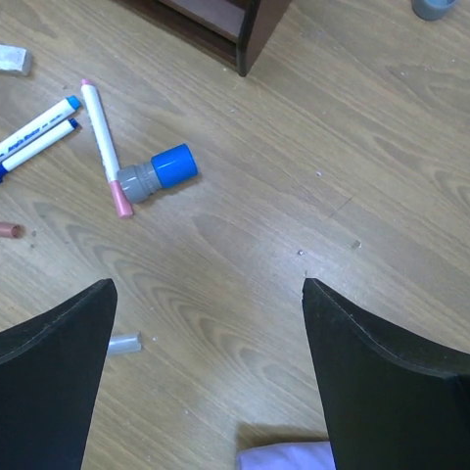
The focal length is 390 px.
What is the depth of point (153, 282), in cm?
32.3
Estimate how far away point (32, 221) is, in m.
0.329
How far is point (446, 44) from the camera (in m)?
0.329
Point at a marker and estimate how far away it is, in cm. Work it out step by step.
Location: (88, 90)
Edge pixels: (86, 80), (126, 218)
Size in pixels = √((126 - 86)² + (218 - 80)²) = 144 px
Real size ≈ 12.4 cm
Distance = focal length · real size / size in pixels = 390 · 12.4 / 144 = 33.6 cm
